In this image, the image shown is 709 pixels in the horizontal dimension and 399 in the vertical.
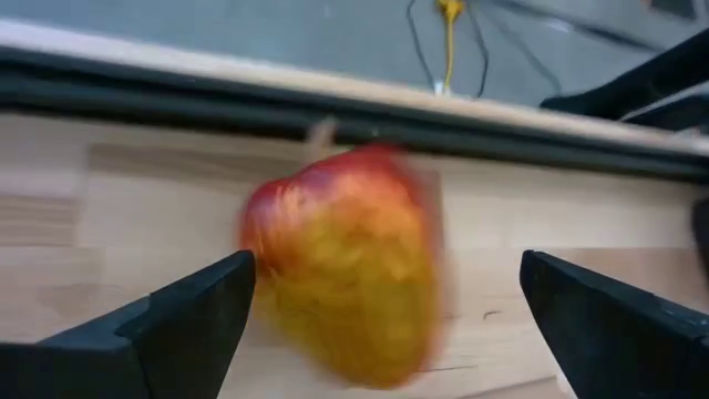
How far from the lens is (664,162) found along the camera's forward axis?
27.0 cm

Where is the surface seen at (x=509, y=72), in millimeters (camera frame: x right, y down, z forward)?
(621, -535, 1463)

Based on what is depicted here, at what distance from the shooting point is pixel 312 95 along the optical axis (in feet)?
0.581

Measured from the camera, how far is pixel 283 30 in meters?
1.142

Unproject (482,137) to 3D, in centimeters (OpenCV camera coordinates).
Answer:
(7.4, -3.8, 21.2)

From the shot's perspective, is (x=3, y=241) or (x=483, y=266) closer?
(x=3, y=241)

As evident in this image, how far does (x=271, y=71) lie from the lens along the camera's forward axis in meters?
0.179

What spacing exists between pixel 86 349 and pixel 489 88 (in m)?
1.538

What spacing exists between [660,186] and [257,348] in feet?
1.056

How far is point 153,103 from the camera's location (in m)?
0.153

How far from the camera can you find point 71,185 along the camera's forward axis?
0.147 m

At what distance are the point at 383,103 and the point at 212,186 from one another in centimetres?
9.6

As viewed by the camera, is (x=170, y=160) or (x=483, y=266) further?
(x=483, y=266)

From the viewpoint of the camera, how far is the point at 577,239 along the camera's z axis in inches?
9.43

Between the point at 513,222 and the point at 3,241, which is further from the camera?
the point at 513,222

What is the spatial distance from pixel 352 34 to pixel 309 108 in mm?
1181

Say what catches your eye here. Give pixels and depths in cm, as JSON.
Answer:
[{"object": "fruit", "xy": [346, 261], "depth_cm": 12.7}]

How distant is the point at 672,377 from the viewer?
6.1 centimetres
